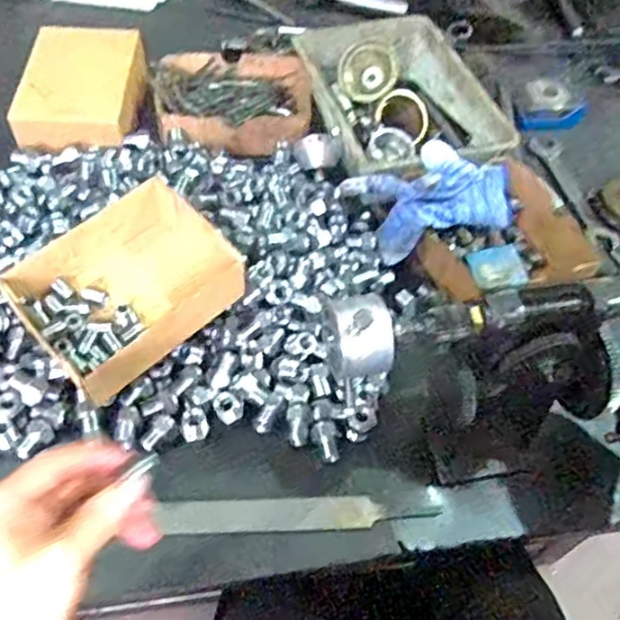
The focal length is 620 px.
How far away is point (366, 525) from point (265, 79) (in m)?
0.538

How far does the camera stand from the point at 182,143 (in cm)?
67.1

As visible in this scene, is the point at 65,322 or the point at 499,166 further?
the point at 499,166

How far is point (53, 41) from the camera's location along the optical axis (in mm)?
710

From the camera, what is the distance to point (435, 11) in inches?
38.35

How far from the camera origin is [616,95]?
89.9 centimetres

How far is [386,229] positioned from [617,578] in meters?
0.832

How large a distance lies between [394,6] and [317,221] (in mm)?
472

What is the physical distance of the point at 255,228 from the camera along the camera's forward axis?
578mm

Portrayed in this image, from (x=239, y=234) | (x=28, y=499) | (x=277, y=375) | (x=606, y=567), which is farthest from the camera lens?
(x=606, y=567)

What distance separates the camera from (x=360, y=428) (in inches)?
19.27

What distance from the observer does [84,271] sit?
1.679 feet

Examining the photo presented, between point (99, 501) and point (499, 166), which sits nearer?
point (99, 501)

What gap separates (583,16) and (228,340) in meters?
0.752

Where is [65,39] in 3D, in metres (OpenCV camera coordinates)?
(-0.283, -0.312, 0.714)

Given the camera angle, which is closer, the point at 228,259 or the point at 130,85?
the point at 228,259

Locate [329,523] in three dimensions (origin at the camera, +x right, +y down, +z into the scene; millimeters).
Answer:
(14, 162, 469)

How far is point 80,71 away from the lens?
69.2 centimetres

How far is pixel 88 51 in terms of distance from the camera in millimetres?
710

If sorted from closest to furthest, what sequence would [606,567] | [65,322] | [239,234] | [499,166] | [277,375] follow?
1. [65,322]
2. [277,375]
3. [239,234]
4. [499,166]
5. [606,567]

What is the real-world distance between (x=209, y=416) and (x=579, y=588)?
0.914 meters

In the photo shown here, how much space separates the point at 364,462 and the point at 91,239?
28.9 centimetres

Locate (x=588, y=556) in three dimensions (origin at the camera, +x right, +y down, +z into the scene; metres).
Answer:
(0.478, 0.429, 1.109)
